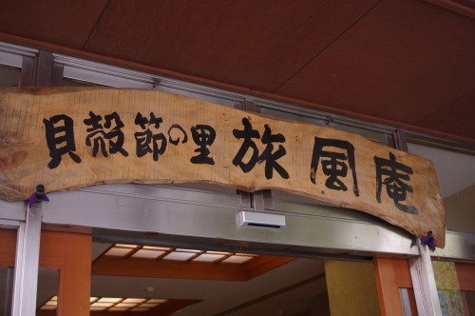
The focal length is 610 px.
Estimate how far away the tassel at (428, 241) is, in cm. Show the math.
Edge pixels: (431, 230), (431, 250)
Physical size ~ 10.2 cm
Size in the image = 250 - 230 = 20 px
Distance from the camera = focal length * physical size / size in the image = 610 * 10.2 / 20 = 311.1 cm
